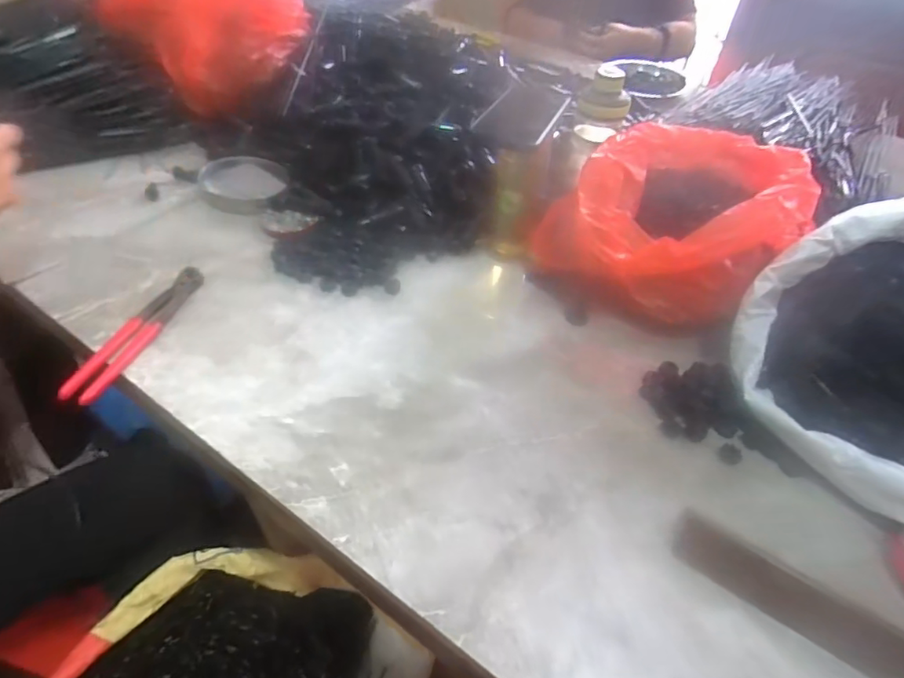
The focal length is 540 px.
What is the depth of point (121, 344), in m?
0.581
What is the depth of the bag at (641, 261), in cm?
65.6
